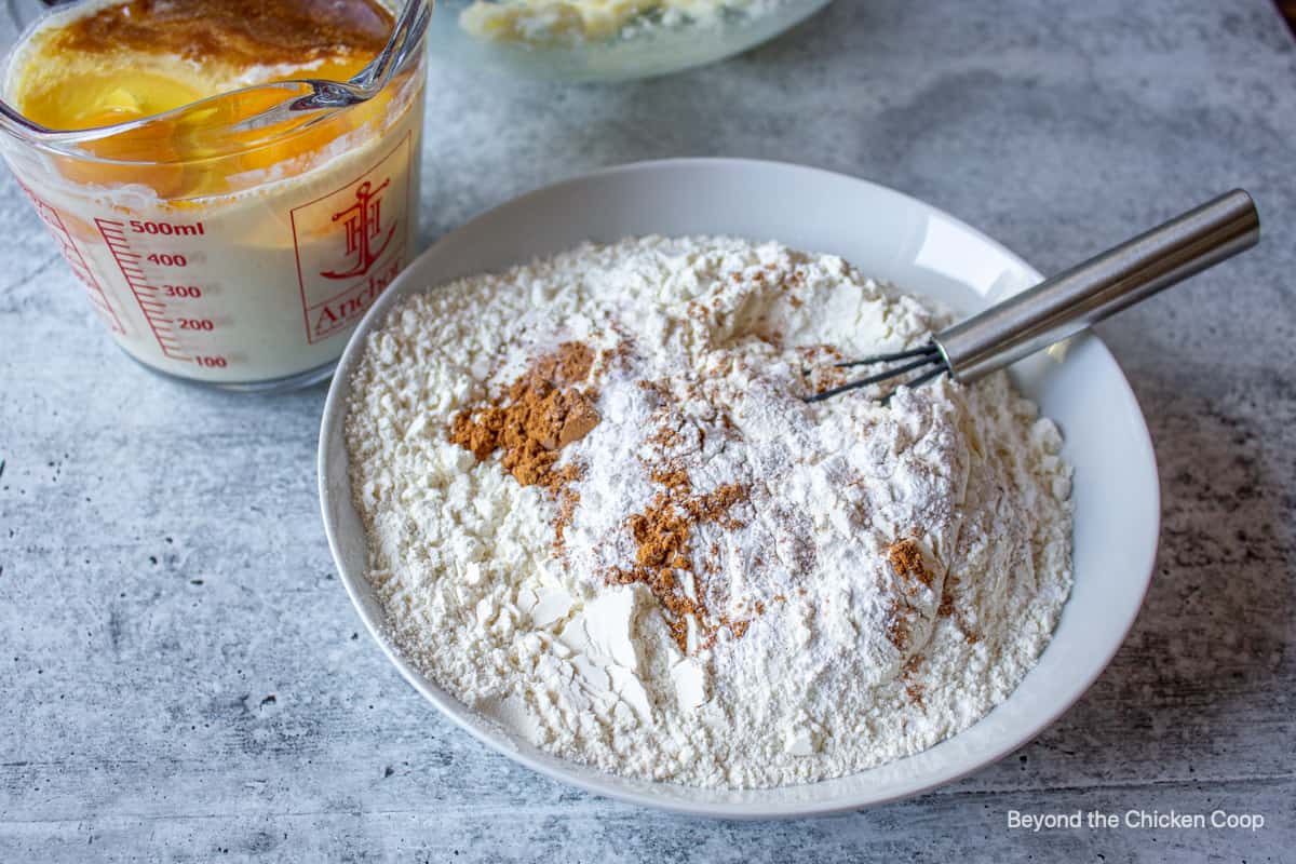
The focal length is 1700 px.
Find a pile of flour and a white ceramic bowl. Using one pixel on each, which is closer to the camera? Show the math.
Pile of flour: at (763, 579), depth ≈ 46.7 cm
White ceramic bowl: at (889, 257), depth ≈ 56.0 cm
Depths: 46.7 < 56.0
Closer: pile of flour
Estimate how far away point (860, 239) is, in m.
0.563
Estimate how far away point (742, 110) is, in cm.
65.9
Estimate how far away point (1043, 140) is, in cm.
65.5
